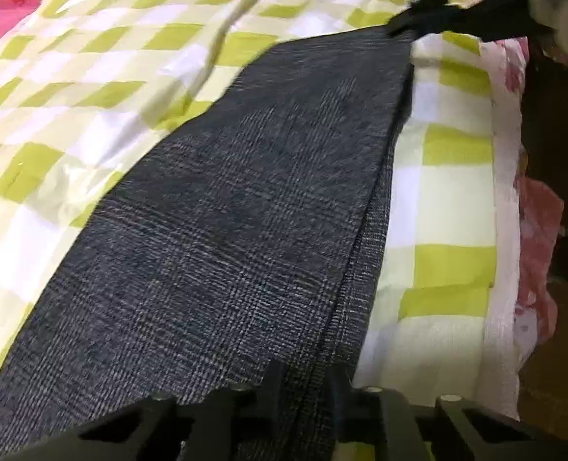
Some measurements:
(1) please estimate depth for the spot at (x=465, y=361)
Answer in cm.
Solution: 13.8cm
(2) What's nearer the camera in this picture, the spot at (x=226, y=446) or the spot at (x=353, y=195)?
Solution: The spot at (x=226, y=446)
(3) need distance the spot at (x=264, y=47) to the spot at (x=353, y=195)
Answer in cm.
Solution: 21.2cm
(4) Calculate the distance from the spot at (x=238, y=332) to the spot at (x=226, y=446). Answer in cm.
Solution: 9.8cm
